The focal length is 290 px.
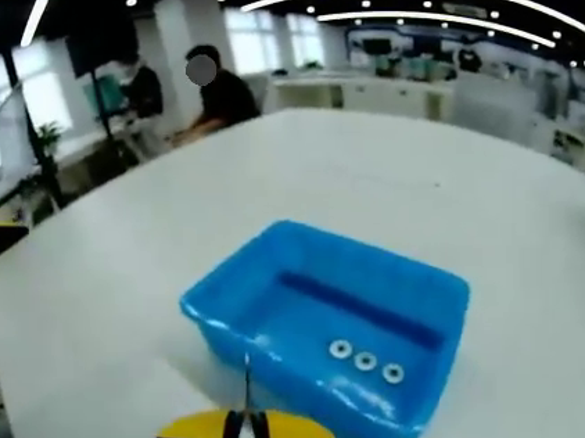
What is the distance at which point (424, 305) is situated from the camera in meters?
0.201

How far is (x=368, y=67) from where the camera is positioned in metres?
4.625

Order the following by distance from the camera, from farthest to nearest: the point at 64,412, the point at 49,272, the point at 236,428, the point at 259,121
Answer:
the point at 259,121 → the point at 49,272 → the point at 64,412 → the point at 236,428

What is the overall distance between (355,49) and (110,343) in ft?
18.603

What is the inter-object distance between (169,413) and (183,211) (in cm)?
32.3

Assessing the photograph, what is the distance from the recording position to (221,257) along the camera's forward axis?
1.036 feet

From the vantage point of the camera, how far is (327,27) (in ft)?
17.750

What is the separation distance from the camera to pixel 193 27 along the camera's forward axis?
3003 mm

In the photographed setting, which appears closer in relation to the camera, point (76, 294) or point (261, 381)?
point (261, 381)

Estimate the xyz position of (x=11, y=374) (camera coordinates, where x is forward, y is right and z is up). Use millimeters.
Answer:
(162, -283, -149)

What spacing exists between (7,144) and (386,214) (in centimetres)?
96.7

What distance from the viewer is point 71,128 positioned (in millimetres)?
2860

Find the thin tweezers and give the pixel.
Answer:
(247, 391)

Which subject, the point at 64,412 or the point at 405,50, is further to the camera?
the point at 405,50

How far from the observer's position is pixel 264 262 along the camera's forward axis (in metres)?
0.248

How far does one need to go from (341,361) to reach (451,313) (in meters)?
0.088

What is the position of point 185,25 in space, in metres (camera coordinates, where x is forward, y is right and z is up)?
(2.917, -1.173, 2.485)

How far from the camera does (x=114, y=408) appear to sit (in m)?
0.155
